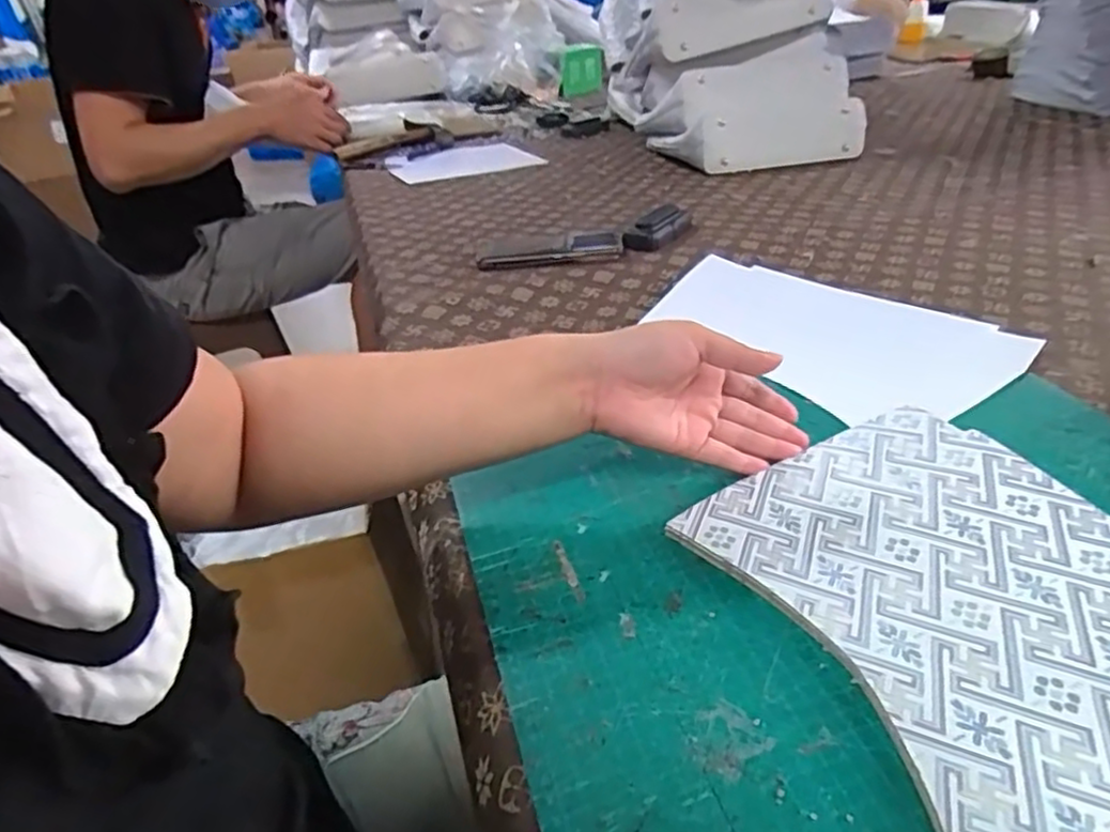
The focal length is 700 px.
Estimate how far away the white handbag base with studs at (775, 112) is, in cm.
115.7
